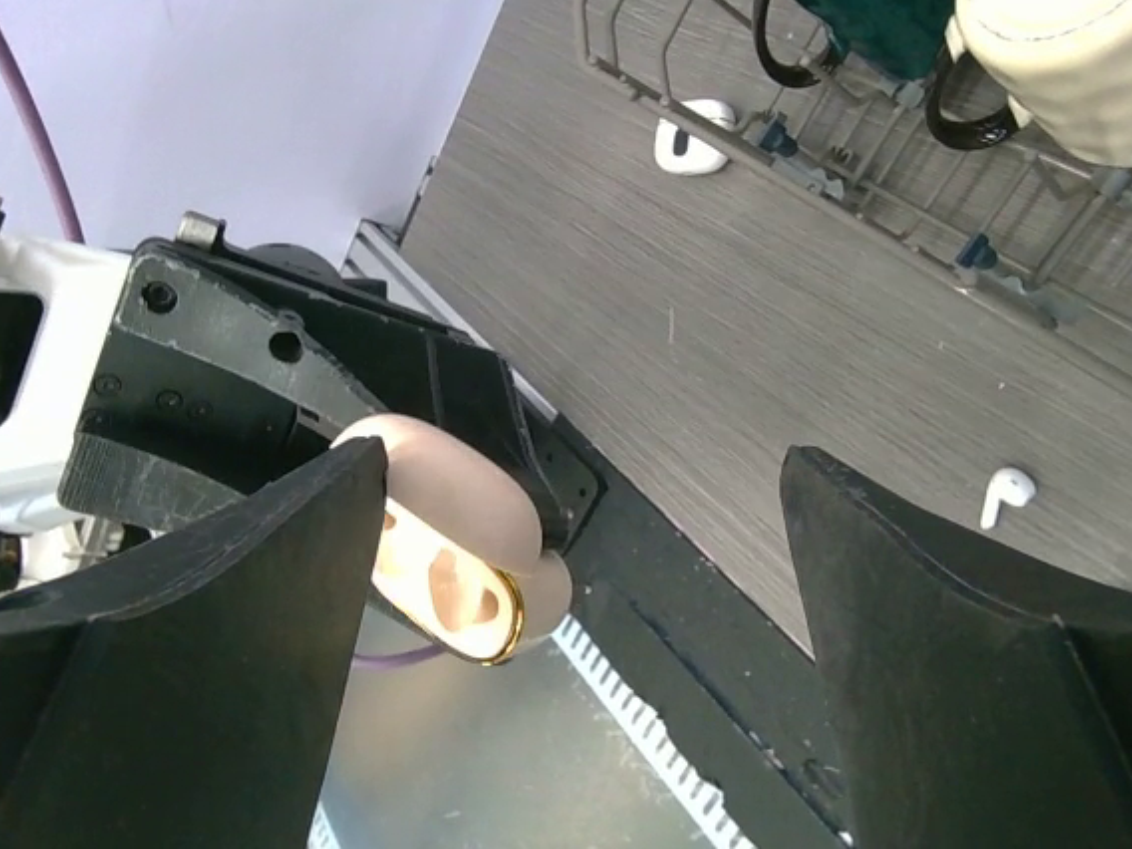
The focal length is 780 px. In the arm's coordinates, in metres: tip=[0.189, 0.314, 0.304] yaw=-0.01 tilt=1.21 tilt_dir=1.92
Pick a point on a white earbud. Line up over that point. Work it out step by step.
White earbud: at (1011, 489)
Going straight down, the gripper lands at: (1009, 501)
Error right in the image ~ 0.001 m
Error up in the image ~ 0.006 m
Image right, in the arm's axes = (cos(yaw), sin(yaw)) = (cos(-0.01), sin(-0.01)) = (1.000, -0.010)
Image up, in the arm's axes = (-sin(yaw), cos(yaw)) = (0.010, 1.000)
Move = error right * image right + error up * image up = 0.001 * (1.000, -0.010) + 0.006 * (0.010, 1.000) = (0.001, 0.006) m
New position = tip + move = (0.189, 0.314) + (0.001, 0.006) = (0.190, 0.320) m
Length of the move = sqrt(0.001**2 + 0.006**2) = 0.006 m
Lined up already (within 0.02 m)? 0.006 < 0.02, so yes
